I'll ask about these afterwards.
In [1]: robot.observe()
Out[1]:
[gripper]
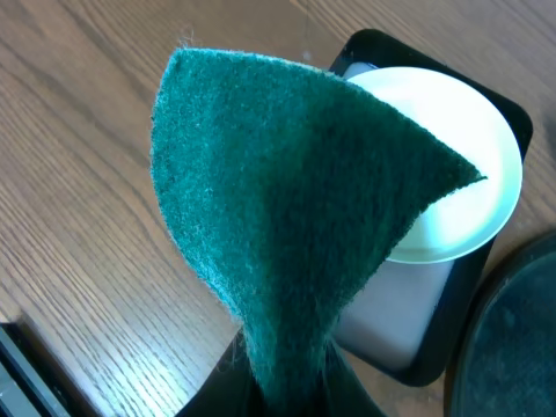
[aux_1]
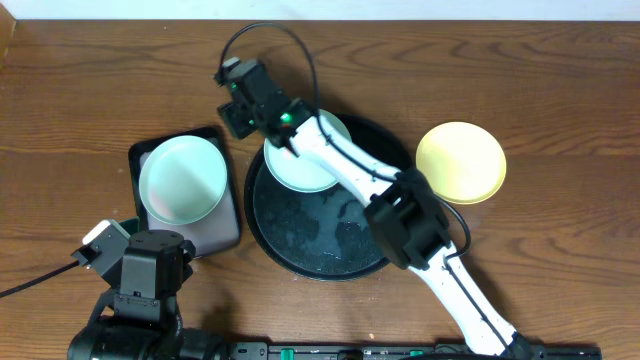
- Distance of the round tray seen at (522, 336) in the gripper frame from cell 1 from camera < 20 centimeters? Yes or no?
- No
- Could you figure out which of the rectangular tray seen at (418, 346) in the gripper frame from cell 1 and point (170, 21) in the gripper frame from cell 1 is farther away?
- Point (170, 21) in the gripper frame from cell 1
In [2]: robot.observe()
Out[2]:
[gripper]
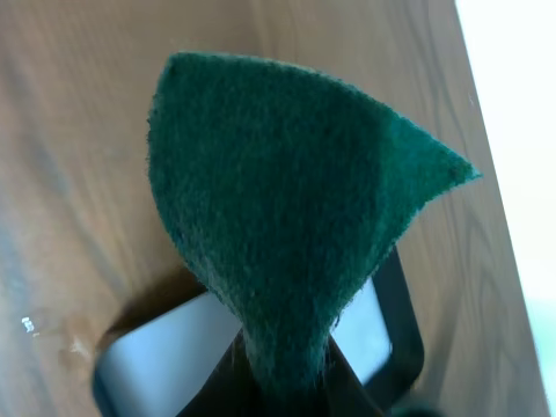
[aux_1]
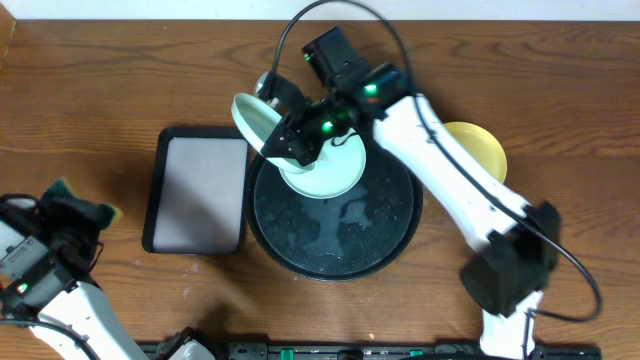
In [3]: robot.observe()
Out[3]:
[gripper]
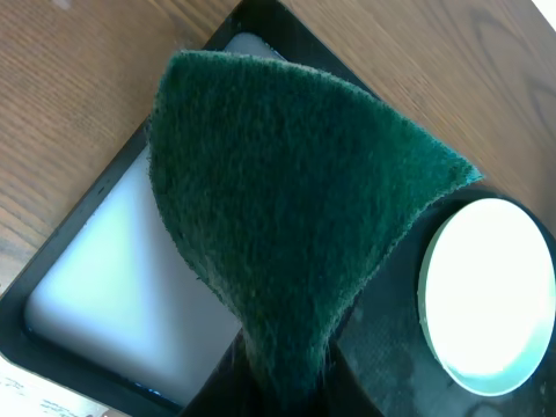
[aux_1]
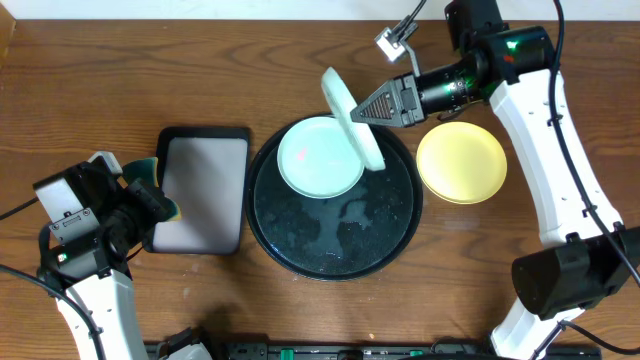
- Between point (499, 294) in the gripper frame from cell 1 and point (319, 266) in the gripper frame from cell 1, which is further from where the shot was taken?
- Point (499, 294) in the gripper frame from cell 1
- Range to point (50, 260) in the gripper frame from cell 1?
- Roughly 30 centimeters
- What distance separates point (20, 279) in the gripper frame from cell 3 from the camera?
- Roughly 20 centimeters
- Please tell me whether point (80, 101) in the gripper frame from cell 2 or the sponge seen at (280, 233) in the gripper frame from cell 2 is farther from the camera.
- Point (80, 101) in the gripper frame from cell 2
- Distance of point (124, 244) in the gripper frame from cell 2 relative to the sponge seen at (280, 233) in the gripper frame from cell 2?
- Roughly 22 centimeters
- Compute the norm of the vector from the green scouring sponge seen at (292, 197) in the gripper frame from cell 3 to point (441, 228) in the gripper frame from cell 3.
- Roughly 31 centimeters
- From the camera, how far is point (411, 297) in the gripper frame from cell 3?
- Roughly 34 centimeters
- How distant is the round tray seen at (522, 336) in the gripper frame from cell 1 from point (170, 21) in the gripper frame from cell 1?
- Roughly 44 centimeters
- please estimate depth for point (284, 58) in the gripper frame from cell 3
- Roughly 30 centimeters
